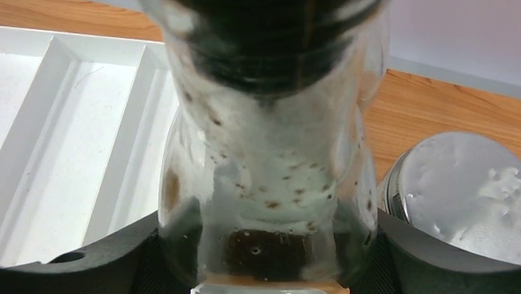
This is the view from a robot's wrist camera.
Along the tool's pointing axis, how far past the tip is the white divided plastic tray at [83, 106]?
14.4 centimeters
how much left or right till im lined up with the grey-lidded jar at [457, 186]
right by 7.1 centimeters
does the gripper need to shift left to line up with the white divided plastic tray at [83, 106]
yes
